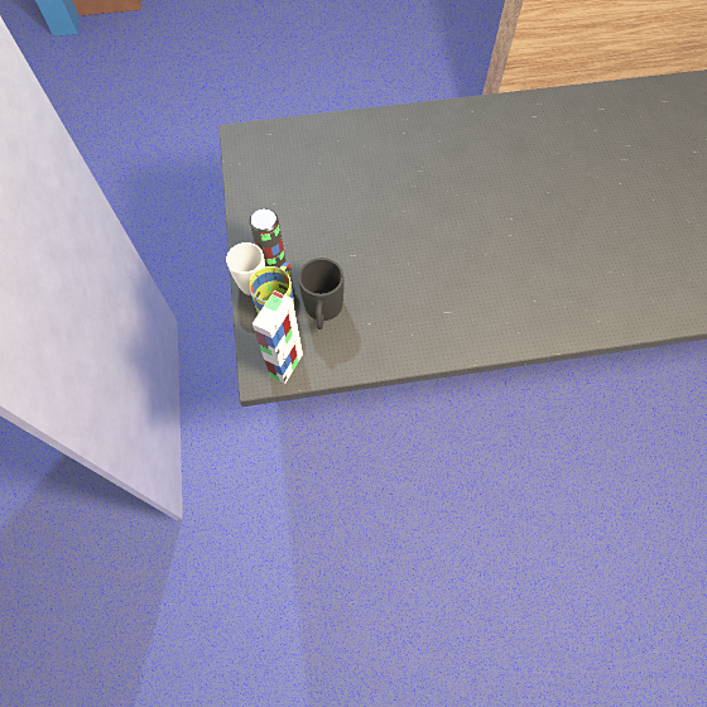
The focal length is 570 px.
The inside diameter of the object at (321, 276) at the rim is 0.07 meters.
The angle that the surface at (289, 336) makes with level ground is 90°.
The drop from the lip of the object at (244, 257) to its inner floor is 0.09 meters.
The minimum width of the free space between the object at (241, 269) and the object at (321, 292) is 0.07 meters.
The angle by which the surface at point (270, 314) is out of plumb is 89°.
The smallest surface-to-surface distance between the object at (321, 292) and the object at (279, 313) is 0.04 meters.
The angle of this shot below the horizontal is 64°.
